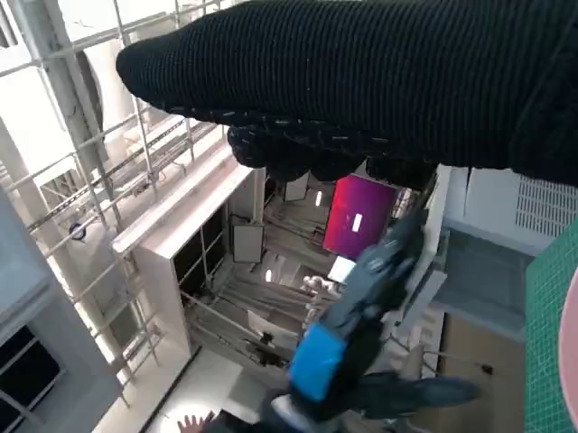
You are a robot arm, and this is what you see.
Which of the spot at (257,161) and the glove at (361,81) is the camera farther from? spot at (257,161)
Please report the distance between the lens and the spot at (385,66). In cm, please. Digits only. 6.9
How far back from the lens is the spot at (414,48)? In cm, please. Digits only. 6.7
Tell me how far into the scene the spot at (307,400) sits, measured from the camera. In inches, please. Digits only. 8.6
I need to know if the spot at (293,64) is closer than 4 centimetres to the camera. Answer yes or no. No.
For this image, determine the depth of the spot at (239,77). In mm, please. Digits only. 78
